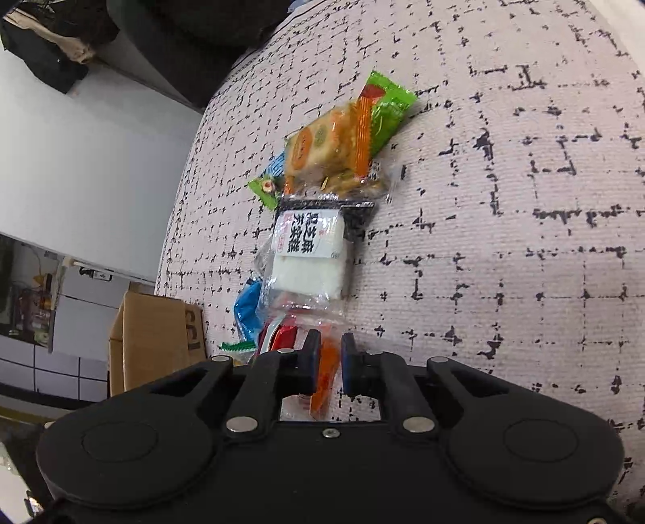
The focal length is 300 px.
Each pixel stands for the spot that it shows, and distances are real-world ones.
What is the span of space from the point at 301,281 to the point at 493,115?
15.0 cm

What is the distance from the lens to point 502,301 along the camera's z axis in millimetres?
119

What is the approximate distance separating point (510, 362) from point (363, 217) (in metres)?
0.121

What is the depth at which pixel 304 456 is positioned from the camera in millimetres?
48

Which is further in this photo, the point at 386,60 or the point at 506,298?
the point at 386,60

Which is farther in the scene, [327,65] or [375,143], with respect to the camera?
[327,65]

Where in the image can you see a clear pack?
(323, 374)

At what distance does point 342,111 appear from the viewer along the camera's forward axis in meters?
0.160

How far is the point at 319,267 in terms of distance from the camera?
17.3cm

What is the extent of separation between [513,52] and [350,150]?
0.132 metres

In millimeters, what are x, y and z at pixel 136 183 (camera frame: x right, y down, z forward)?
(-917, -387, 1167)

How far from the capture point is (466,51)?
15.3 cm

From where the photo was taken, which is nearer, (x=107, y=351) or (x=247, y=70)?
(x=247, y=70)

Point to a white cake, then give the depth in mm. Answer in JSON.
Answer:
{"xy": [308, 262], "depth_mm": 177}

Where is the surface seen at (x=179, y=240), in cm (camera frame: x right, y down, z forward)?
(-24.0, -3.9, 43.4)

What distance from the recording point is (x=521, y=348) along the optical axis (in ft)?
0.356

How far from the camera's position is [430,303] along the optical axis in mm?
143

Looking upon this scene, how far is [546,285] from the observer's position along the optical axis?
0.107m

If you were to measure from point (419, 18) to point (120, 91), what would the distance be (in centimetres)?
153.0
